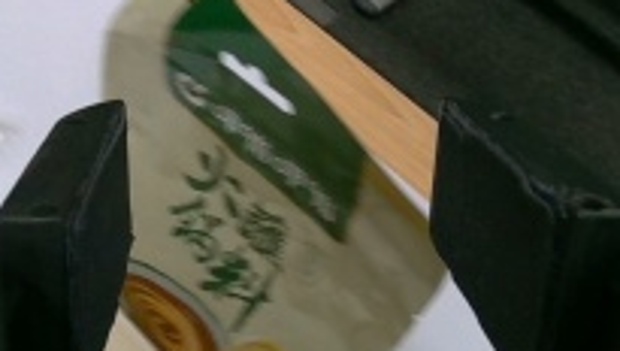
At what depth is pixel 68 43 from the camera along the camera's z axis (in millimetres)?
352

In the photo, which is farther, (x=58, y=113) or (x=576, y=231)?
(x=58, y=113)

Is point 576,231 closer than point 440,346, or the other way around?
point 576,231

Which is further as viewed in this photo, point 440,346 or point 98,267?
point 440,346

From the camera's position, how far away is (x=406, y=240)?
0.165 m

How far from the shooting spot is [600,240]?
73mm

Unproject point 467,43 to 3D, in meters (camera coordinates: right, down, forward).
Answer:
(0.363, -0.312, 1.576)

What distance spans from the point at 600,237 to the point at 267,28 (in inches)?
14.91

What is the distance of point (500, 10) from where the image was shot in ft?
5.554

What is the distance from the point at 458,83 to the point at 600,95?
39.2 centimetres

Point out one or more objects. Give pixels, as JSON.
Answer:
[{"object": "green pouch", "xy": [252, 240]}]

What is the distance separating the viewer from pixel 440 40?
1.551 meters

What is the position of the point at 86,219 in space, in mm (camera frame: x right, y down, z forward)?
(-25, 5, 71)

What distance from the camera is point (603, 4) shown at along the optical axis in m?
1.872

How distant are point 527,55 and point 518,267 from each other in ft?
5.431

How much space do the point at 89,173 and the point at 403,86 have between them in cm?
139.1

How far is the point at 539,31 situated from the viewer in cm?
170.3

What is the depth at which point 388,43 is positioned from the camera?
1484 millimetres
